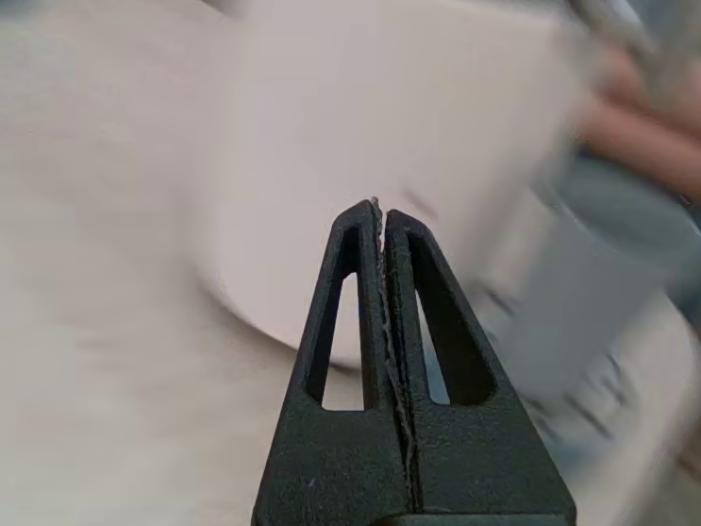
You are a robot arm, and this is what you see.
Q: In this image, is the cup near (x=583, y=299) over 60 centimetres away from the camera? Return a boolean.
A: False
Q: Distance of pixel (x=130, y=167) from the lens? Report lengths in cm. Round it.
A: 52 centimetres or so.
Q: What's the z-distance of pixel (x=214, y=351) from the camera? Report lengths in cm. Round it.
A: Approximately 39 centimetres.
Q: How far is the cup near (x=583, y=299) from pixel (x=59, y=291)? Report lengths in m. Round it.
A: Somewhere around 0.32 metres.
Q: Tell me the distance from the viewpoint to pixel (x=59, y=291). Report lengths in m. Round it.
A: It's 0.40 metres away.
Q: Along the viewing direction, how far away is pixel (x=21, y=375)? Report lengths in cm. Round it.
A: Estimated at 34 centimetres.
